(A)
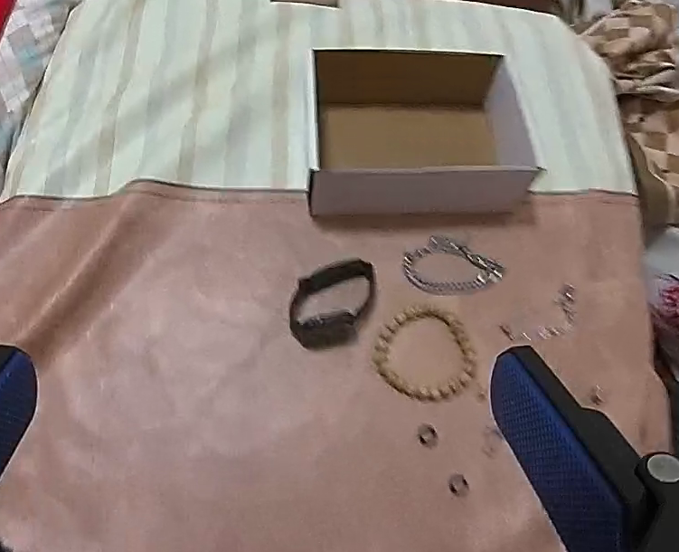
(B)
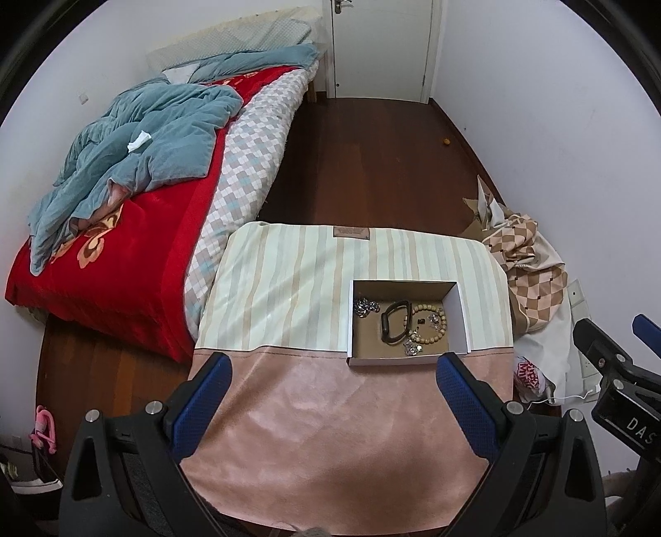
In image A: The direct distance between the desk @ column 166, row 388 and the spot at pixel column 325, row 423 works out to 11.6 cm.
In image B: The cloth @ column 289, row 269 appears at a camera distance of 46.9 cm.
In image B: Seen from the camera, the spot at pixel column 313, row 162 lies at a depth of 133.0 cm.
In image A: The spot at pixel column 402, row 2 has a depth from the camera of 54.8 cm.
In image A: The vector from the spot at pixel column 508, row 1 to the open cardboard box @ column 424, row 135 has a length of 97.9 cm.
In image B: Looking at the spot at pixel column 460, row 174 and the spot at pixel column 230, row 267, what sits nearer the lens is the spot at pixel column 230, row 267.
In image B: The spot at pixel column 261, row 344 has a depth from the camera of 39.7 cm.
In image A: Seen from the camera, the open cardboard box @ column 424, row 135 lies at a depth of 48.4 cm.
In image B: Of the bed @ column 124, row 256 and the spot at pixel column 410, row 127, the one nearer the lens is the bed @ column 124, row 256.
